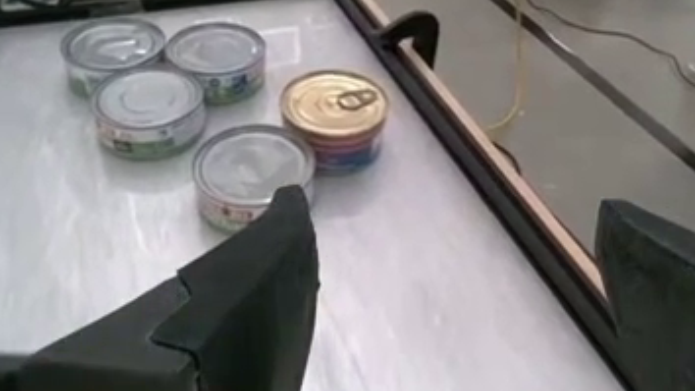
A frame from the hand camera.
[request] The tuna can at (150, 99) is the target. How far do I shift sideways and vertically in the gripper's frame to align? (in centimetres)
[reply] Left: 21.5 centimetres and down: 11.1 centimetres
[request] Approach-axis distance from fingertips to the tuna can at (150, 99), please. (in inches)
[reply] 14.9 inches
